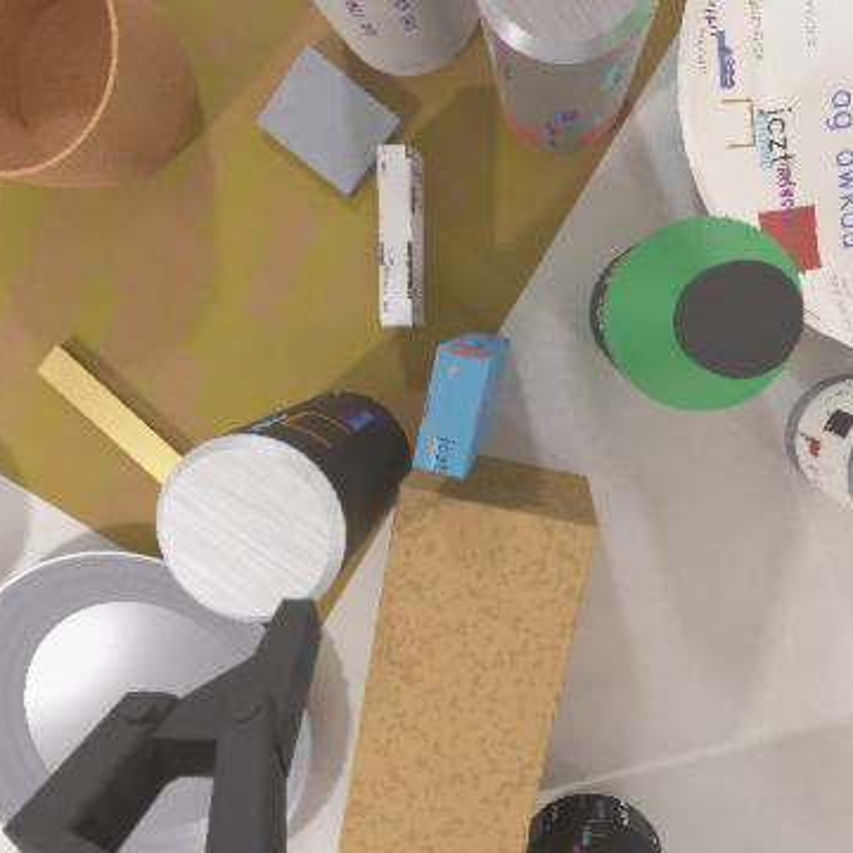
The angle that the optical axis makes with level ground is 76 degrees.
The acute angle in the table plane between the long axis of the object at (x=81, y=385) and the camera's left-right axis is 42 degrees.
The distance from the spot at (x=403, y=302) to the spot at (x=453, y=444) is 10.0 cm.
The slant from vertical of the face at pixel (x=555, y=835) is 0 degrees.
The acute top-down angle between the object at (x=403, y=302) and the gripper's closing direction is 90 degrees.
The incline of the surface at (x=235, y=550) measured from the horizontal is 0 degrees.
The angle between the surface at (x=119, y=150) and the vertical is 3 degrees.
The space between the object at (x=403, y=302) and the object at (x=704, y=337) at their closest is 7.7 cm.
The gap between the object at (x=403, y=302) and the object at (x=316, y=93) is 0.4 cm.
